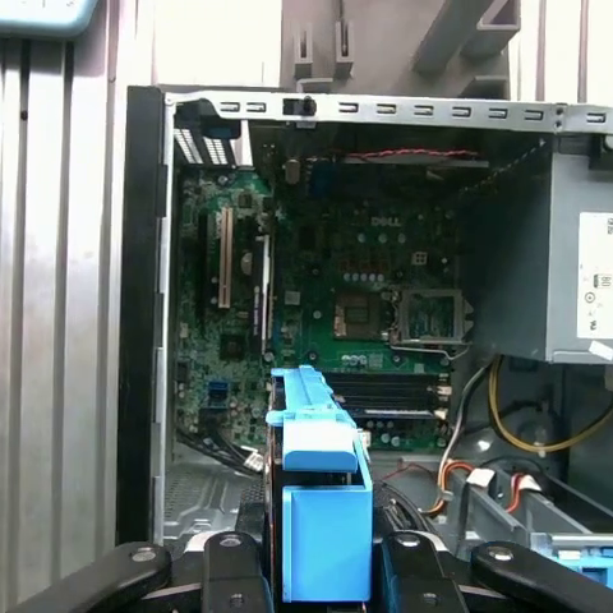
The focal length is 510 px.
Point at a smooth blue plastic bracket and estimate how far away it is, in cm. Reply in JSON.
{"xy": [27, 26], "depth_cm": 43.5}
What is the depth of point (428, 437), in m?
0.453
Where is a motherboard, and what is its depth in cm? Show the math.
Pixel: (327, 271)
Opposite edges: (179, 304), (465, 308)
Size in the image = √((465 - 179)² + (308 - 304)²) = 286 px
Real size ≈ 24.6 cm
Distance = focal length · real size / size in the image = 510 · 24.6 / 286 = 43.9 cm
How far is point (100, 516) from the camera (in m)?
0.465
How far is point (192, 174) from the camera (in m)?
0.446
